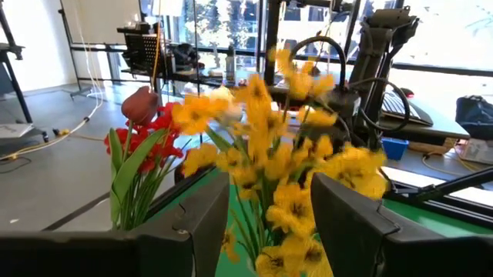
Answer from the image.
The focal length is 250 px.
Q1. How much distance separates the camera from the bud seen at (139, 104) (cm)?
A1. 28.3 centimeters or so.

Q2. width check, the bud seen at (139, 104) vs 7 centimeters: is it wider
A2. no

